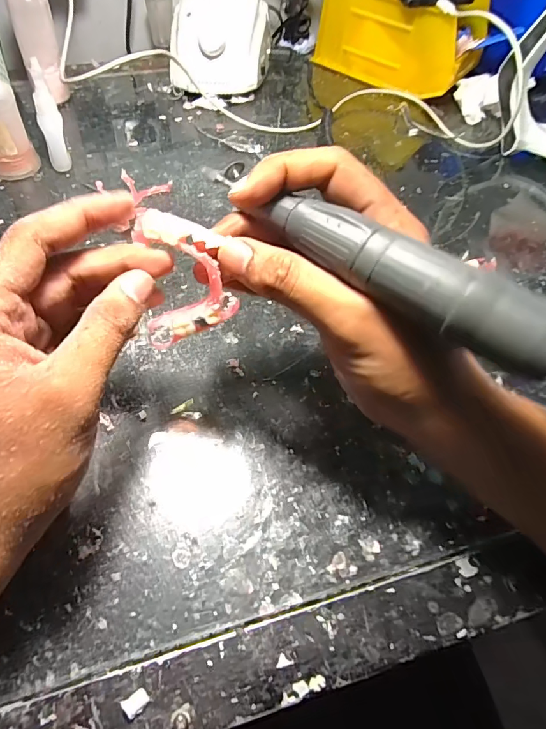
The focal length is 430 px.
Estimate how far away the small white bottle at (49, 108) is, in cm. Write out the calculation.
Endpoints: (30, 59), (67, 172)
Real size ~ 10.1 cm
Size in pixels = sqrt((67 - 30)**2 + (172 - 59)**2) = 119 px
Depth = focal length * real size / size in pixels = 430 * 10.1 / 119 = 36.5 cm
